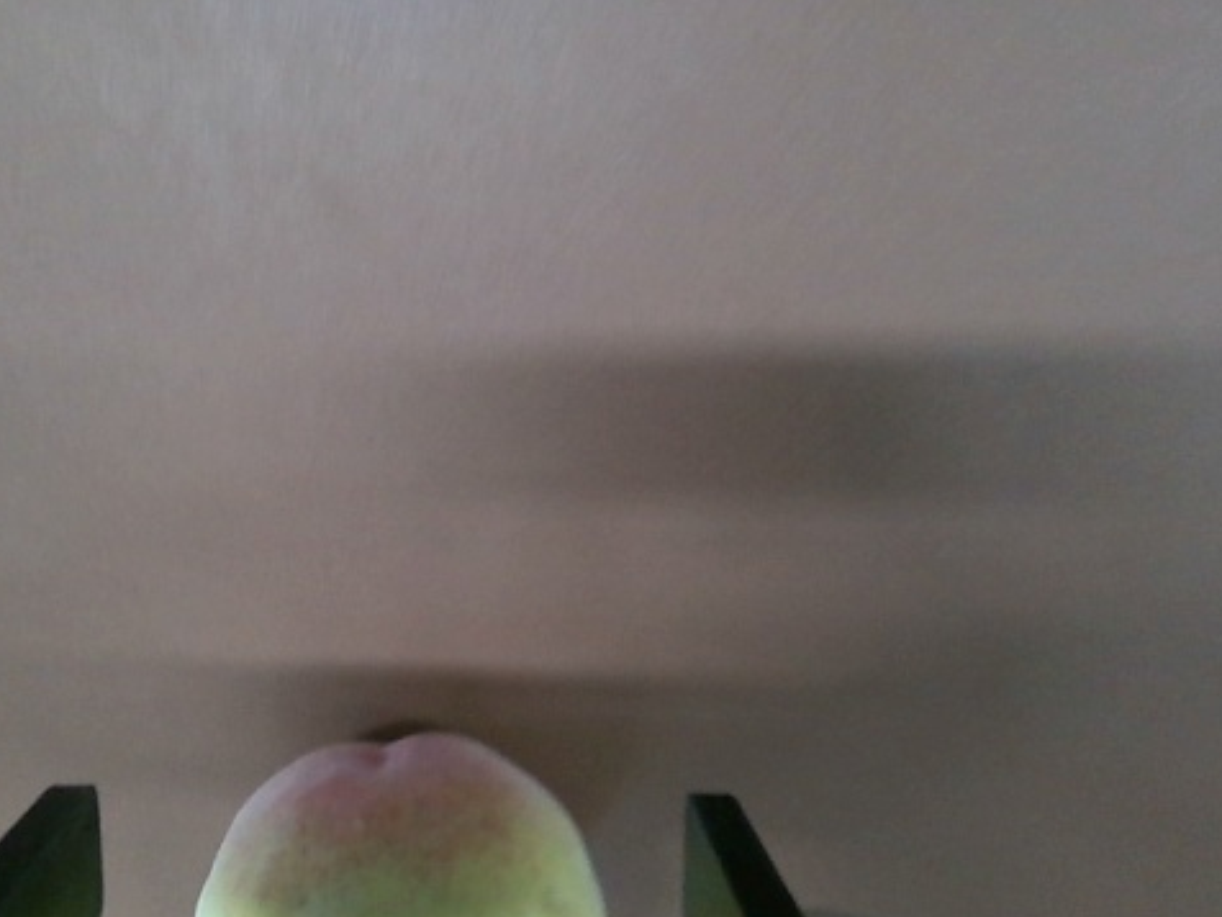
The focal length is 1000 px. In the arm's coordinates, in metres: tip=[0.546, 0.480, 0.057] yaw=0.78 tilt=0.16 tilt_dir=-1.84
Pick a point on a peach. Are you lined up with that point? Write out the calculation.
Peach: pixel (399, 910)
Spot straight below the gripper: (423, 751)
Offset right in the image ≈ -0.001 m
Offset up in the image ≈ -0.017 m
Image right, in the arm's axes = (cos(yaw), sin(yaw)) = (cos(0.78), sin(0.78)) = (0.711, 0.703)
Image up, in the arm's axes = (-sin(yaw), cos(yaw)) = (-0.703, 0.711)
Move = offset right · image right + offset up · image up = -0.001 · (0.711, 0.703) + (-0.017) · (-0.703, 0.711) = (0.011, -0.013) m
New position = tip + move = (0.546, 0.480) + (0.011, -0.013) = (0.557, 0.467) m
Length of the move = √(0.011² + (-0.013)²) = 0.017 m
Lined up (within 0.02 m)? 0.017 < 0.02, so yes
